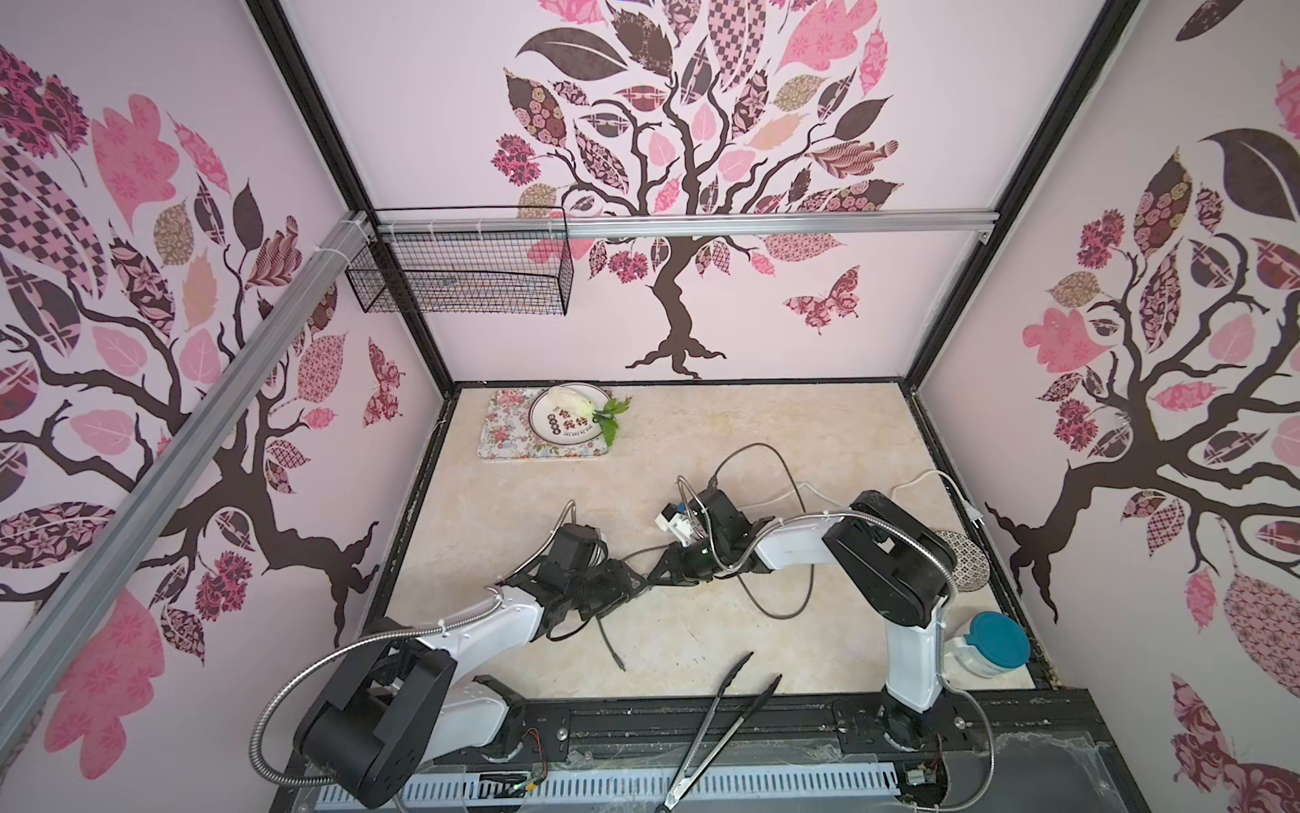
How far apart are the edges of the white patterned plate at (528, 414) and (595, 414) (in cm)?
16.1
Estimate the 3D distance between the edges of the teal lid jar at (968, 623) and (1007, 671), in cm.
8.3
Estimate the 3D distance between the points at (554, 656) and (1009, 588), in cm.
86.6
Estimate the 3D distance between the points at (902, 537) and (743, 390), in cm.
74.9
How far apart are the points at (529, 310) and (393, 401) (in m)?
0.390
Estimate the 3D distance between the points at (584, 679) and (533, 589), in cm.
26.4
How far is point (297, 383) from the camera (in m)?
0.765
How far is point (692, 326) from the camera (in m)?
1.170
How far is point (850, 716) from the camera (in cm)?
75.9
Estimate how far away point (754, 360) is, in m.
1.244
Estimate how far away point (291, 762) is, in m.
0.732
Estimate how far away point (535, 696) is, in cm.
79.1
